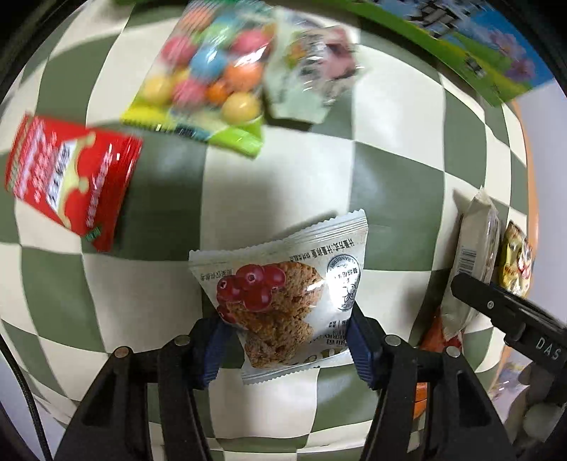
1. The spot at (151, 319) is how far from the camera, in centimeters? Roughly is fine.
11 centimeters.
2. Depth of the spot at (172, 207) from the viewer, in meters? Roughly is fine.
0.11 meters.
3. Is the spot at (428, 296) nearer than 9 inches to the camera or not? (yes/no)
Yes.
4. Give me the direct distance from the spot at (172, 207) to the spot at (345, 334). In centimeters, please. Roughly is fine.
11 centimeters.
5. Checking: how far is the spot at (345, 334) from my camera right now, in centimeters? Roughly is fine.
10 centimeters.
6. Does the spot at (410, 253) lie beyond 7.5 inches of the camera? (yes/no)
No.
